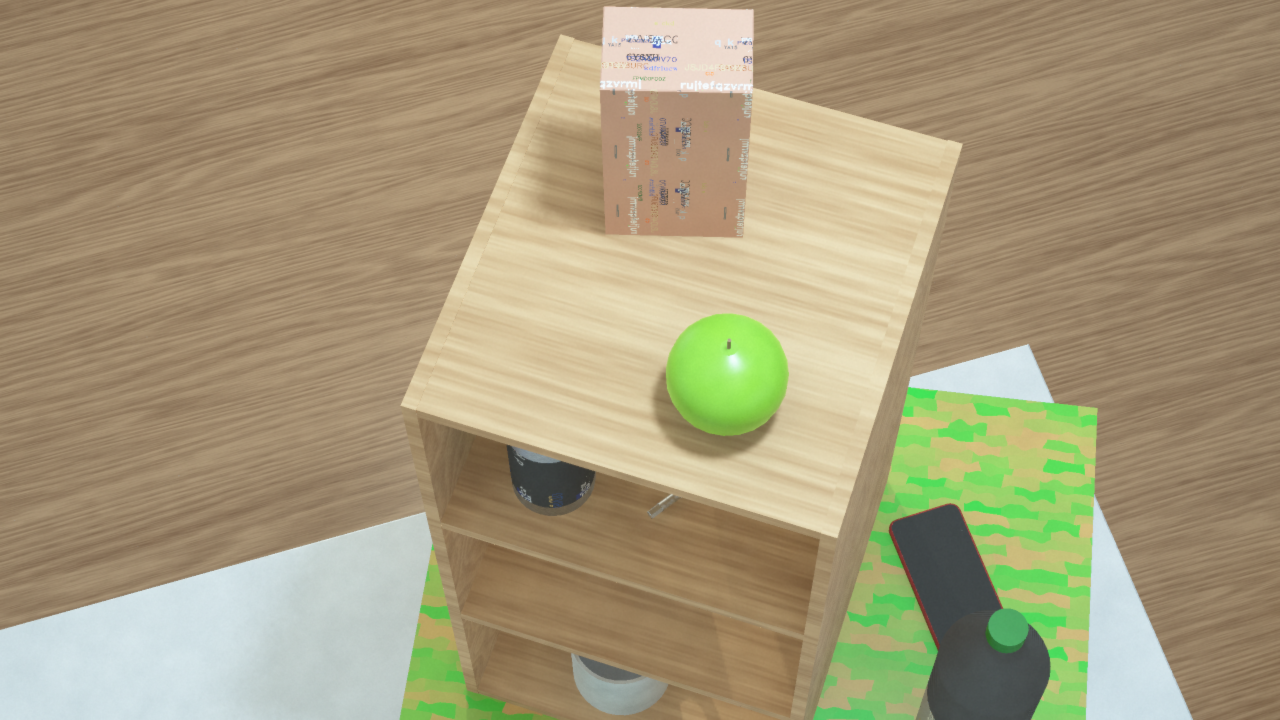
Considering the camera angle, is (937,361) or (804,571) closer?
(804,571)

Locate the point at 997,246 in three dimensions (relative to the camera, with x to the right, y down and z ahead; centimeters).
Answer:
(50.9, -16.2, 312.4)

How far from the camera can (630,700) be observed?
1.90 meters

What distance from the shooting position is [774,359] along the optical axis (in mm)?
1391

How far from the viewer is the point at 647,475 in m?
1.42

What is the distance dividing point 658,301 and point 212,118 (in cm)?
189.3

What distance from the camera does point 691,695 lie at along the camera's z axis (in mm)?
1936

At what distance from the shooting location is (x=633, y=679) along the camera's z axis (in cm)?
185.7

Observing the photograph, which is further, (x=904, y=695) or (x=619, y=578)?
(x=904, y=695)

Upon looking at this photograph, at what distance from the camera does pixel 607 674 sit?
6.369 ft

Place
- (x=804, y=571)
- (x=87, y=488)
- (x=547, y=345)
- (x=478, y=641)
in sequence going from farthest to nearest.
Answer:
(x=87, y=488) → (x=478, y=641) → (x=804, y=571) → (x=547, y=345)

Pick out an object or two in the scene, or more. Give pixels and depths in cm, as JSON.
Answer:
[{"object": "bottle", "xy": [987, 670], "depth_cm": 167.1}]

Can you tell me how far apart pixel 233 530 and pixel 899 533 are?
47.58 inches

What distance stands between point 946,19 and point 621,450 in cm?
201.9

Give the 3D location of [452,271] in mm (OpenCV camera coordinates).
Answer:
(-266, -126, 3112)

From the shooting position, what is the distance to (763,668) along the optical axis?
1.75m

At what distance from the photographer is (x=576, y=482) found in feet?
5.17

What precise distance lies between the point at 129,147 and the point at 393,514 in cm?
72.0
